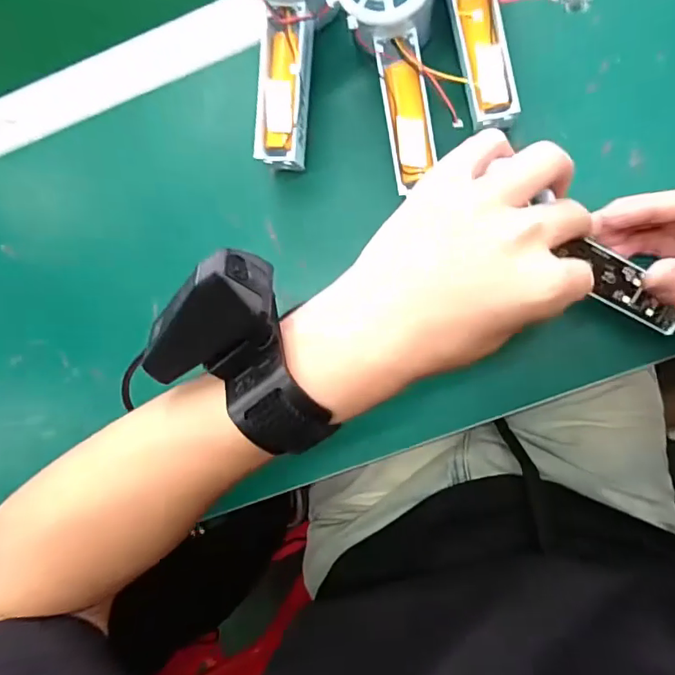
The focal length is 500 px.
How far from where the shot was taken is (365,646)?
31.1cm

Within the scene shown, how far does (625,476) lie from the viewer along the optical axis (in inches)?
16.43

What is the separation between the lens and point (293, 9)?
0.300 meters

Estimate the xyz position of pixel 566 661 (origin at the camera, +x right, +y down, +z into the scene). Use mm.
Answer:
(127, 176, 269)

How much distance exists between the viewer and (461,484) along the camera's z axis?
0.445 metres

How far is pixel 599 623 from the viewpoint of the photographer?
0.997 feet

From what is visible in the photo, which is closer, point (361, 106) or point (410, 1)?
point (410, 1)

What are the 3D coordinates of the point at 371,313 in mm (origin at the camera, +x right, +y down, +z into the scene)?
(17, -11, 216)

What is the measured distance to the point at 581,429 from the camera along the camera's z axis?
0.433 meters

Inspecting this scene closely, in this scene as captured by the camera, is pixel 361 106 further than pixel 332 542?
No

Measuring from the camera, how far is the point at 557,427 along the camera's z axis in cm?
44.3

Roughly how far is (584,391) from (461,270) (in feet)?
0.968

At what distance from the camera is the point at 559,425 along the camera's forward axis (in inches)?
17.40

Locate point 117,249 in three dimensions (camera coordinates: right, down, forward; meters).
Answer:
(-0.172, -0.073, 0.419)

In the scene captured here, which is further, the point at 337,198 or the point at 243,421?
the point at 337,198

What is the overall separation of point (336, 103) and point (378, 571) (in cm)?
35.8

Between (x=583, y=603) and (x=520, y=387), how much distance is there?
0.484ft

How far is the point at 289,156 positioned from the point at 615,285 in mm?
208

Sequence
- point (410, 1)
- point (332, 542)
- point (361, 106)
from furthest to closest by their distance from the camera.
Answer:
1. point (332, 542)
2. point (361, 106)
3. point (410, 1)

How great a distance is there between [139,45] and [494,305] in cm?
32.0

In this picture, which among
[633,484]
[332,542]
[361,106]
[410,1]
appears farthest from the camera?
[332,542]

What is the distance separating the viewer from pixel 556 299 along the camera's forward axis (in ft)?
0.628

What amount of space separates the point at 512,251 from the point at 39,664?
27.2cm
